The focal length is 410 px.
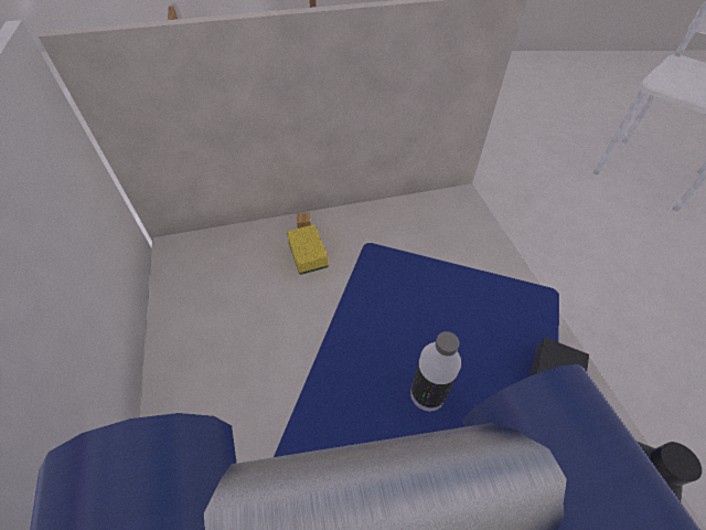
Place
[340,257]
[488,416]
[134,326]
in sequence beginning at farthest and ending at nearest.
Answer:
[340,257] > [134,326] > [488,416]

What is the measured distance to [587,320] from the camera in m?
1.513

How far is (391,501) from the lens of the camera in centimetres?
19.5

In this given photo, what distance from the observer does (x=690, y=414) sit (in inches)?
51.04

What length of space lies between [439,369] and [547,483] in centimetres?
34.9

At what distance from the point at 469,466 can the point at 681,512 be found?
0.110 metres

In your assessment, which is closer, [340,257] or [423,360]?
[423,360]

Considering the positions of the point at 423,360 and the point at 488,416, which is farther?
the point at 423,360

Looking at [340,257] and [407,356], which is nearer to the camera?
[407,356]

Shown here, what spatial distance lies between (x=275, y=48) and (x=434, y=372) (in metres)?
0.582

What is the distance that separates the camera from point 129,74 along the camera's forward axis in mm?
661

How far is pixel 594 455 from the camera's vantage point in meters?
0.220

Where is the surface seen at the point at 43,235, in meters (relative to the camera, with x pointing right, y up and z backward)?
(-0.396, 0.037, -0.521)

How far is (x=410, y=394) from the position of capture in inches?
26.85

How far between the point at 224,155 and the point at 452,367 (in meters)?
0.591

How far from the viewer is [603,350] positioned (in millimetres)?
1436

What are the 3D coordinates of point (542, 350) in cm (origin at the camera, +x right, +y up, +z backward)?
(32.1, -14.5, -69.2)

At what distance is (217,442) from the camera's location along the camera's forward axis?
206 mm

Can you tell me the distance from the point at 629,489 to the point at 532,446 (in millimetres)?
48

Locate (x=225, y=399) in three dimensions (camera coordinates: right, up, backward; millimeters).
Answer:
(-212, -223, -678)

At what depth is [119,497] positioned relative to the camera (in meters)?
0.167

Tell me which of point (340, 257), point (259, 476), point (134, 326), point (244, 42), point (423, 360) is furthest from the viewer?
point (340, 257)

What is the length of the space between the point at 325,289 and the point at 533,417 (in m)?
0.606
